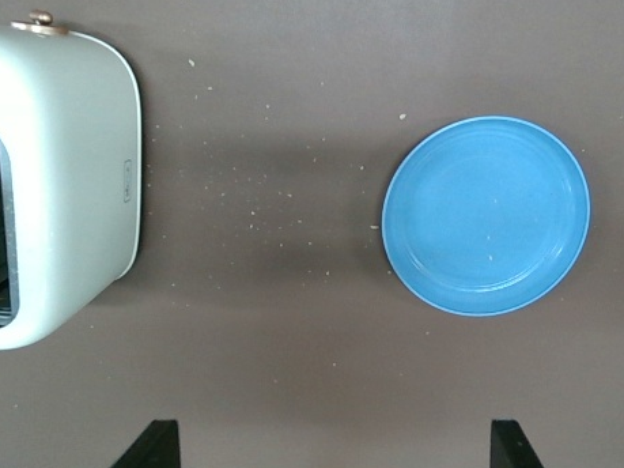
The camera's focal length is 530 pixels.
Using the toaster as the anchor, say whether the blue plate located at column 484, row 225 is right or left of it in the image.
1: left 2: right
2
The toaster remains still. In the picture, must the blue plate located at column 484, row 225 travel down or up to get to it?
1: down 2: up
2
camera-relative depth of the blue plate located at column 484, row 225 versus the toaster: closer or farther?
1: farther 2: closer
1
